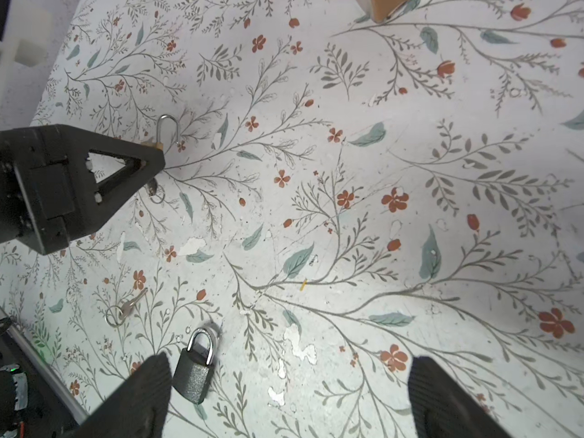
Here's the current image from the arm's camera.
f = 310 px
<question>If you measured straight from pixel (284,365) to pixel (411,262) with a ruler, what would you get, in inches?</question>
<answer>4.5 in</answer>
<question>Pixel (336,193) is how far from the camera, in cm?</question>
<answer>23.2 cm</answer>
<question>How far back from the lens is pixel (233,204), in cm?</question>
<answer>27.3 cm</answer>
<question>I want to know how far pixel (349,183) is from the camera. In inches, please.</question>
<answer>9.0 in</answer>
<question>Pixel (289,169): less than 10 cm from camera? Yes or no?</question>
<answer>no</answer>
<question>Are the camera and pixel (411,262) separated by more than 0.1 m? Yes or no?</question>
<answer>yes</answer>
